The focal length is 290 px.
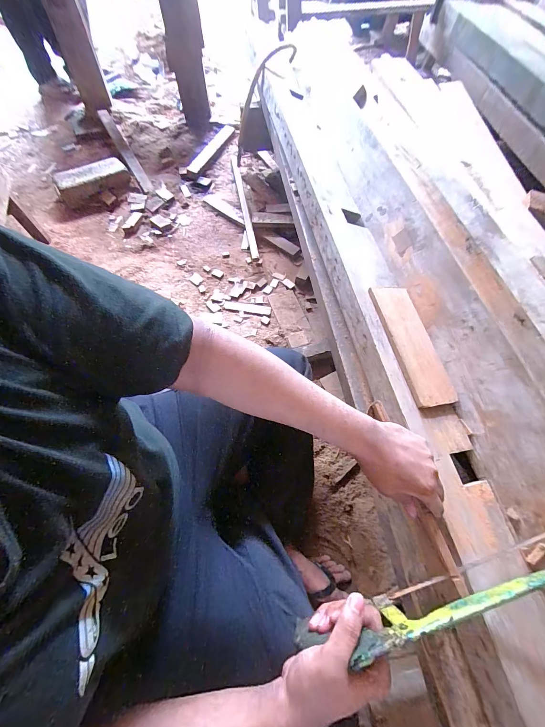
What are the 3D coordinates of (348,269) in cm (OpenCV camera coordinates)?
(16.4, -20.2, 62.7)

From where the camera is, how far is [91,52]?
56.33 inches

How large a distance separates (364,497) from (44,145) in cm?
201.4

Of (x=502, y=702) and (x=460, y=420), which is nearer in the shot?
(x=502, y=702)

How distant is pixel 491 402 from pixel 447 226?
1.318 feet

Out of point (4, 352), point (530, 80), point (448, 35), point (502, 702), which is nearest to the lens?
point (4, 352)

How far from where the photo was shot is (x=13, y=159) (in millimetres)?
1375

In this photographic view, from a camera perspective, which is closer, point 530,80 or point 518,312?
point 518,312

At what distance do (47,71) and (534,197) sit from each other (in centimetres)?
237.2

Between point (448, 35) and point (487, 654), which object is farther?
point (448, 35)

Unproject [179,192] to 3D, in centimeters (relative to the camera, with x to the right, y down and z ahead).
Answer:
(-39.8, -73.1, 124.9)

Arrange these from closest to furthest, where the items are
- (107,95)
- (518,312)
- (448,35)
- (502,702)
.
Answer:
(502,702), (518,312), (448,35), (107,95)

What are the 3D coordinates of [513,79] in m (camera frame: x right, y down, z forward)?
(0.815, -0.963, 0.988)

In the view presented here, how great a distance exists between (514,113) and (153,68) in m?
2.03

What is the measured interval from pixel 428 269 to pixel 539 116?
979 millimetres

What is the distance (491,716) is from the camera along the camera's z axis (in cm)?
35.9

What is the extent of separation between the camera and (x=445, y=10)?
1.14m

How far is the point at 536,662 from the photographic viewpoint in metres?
0.38

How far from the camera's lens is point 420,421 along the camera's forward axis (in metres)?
0.48

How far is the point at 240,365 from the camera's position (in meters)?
0.33

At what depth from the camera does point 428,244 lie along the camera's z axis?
62.9 cm

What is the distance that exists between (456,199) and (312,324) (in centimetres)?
50.3

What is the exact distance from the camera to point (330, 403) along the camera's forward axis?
35.8 cm
